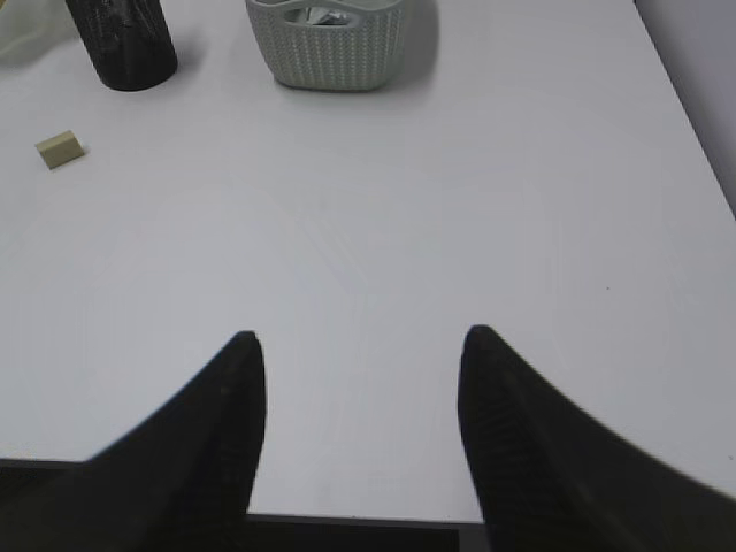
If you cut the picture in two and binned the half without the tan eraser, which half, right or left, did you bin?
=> Right.
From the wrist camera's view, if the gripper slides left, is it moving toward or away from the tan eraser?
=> Toward.
